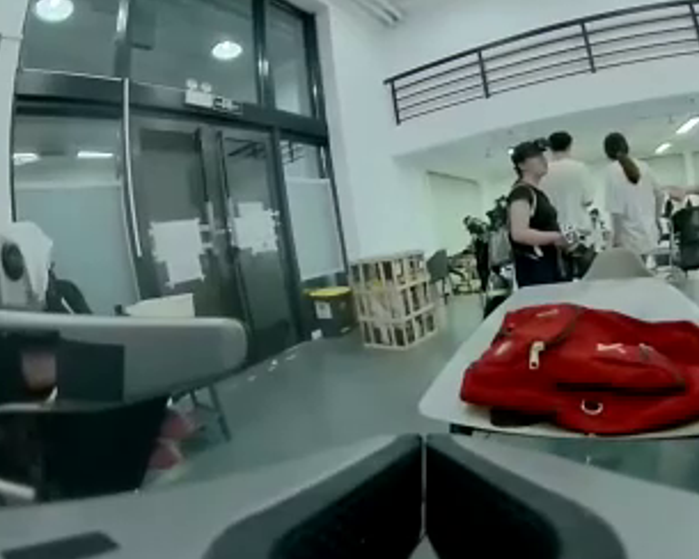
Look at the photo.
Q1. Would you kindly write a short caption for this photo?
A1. A bag rests on a table in a bright indoor space while people stand in the background.

Q2. Report the point-to-point distance between point <640, 225> and the backpack at <603, 367>. A rough figure will do. Reply in plain English.
A2. Approximately 226 cm.

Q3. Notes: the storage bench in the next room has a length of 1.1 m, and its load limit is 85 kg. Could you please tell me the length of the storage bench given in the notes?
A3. The notes give the storage bench's length as 1.1 m.

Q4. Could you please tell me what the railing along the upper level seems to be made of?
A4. The railing seems to be made of dark-painted metal.

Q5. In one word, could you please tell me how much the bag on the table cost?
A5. Unknown

